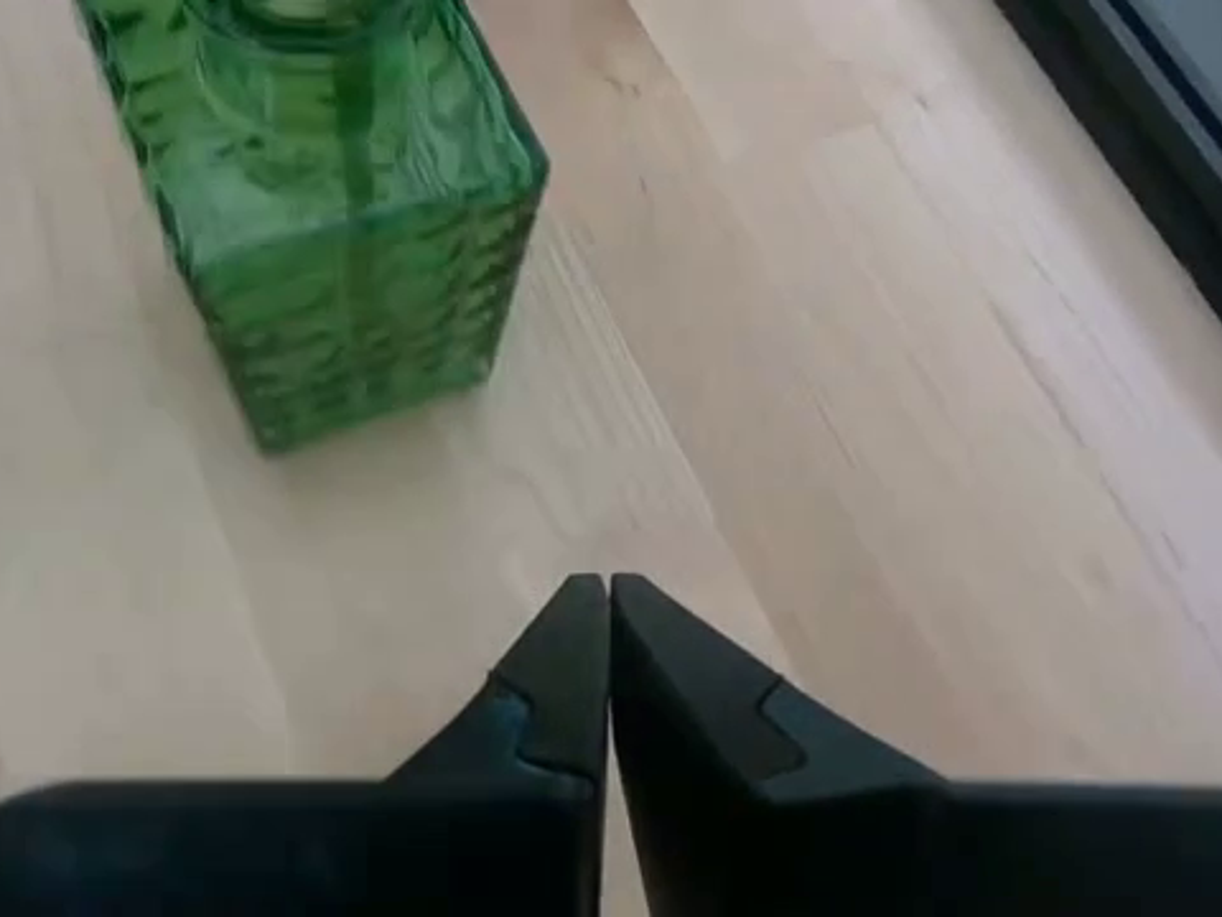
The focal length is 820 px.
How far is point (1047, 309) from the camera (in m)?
0.207
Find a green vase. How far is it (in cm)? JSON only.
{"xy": [311, 207], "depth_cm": 10.3}
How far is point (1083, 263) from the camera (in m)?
0.214
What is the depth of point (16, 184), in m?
0.171
